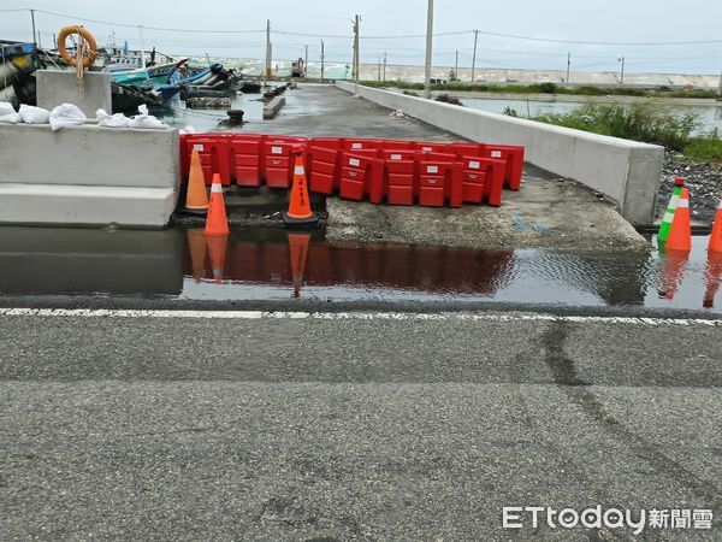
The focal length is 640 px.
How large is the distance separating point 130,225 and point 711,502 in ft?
23.3

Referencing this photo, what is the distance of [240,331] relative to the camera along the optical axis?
498 cm

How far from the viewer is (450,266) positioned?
277 inches

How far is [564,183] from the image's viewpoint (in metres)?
10.4

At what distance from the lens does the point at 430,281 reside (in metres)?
6.50

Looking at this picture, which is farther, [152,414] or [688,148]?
[688,148]

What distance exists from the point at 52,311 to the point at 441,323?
3.23 metres

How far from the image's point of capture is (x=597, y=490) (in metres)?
3.07

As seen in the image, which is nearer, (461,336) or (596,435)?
(596,435)

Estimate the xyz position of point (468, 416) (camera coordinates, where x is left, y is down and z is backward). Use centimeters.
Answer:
(-63, 85, -375)

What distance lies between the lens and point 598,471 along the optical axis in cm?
322

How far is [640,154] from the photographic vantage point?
887cm

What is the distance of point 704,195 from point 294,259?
321 inches

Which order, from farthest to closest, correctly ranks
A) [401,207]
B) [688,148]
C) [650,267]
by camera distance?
1. [688,148]
2. [401,207]
3. [650,267]

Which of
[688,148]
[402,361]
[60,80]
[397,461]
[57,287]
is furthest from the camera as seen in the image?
[688,148]

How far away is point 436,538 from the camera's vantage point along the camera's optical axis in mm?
2709

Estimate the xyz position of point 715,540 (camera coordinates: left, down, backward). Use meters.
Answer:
(-1.54, 1.17, -2.77)

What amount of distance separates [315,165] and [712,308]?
5.34 metres

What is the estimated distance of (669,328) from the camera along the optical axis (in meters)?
5.35

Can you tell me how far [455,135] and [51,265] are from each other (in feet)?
47.2

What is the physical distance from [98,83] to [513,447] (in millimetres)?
10147

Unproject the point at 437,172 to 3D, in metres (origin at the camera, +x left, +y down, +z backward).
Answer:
(-1.06, -1.36, -8.83)

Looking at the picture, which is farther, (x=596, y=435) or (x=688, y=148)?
(x=688, y=148)
